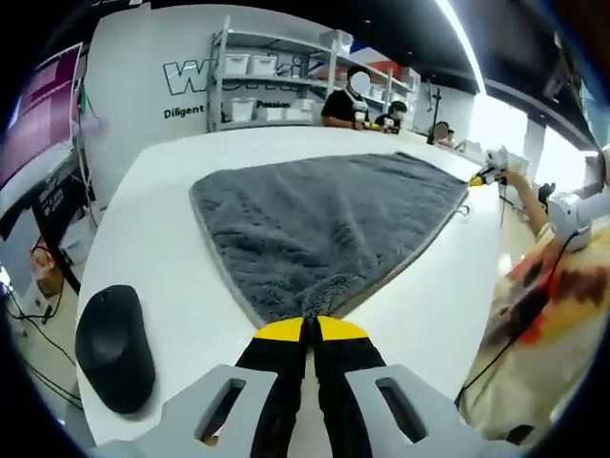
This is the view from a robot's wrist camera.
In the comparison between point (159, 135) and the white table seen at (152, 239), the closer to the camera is the white table seen at (152, 239).
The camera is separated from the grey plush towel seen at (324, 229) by 213 mm.
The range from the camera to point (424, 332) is 122 mm.
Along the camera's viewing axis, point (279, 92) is 2537 mm out.
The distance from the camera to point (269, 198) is 258 mm.
